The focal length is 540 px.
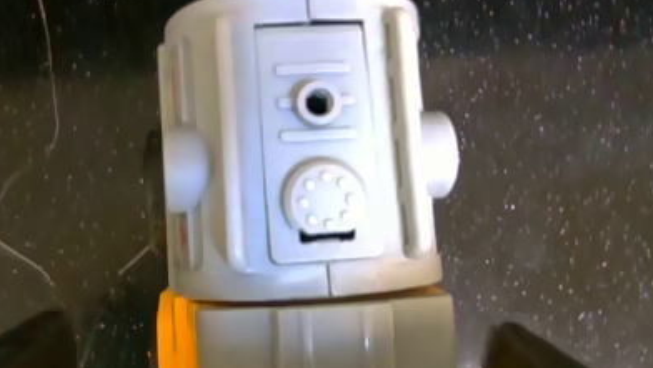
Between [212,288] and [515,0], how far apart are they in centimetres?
14.2

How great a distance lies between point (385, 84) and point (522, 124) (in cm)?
9.7

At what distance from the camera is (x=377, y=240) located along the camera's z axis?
0.274ft

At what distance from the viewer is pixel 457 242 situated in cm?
16.3

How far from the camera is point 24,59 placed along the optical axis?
140mm

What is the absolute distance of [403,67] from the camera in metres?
0.089

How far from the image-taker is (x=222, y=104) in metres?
0.082

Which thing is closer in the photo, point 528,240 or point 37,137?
point 37,137

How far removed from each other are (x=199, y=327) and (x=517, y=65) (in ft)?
0.443

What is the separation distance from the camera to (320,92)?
0.276ft

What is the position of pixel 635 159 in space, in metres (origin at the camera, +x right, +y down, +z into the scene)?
(0.094, -0.008, 0.179)

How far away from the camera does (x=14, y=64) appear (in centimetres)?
13.9

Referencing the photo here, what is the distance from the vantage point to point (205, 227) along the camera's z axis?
0.083 m

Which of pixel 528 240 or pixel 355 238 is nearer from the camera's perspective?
pixel 355 238

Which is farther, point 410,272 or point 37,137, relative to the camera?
point 37,137

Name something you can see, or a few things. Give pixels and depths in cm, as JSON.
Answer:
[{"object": "robot toy", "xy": [305, 202], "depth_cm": 8.1}]

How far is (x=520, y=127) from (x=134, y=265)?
0.121m

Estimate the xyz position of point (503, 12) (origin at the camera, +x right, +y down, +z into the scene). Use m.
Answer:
(0.054, -0.053, 0.176)
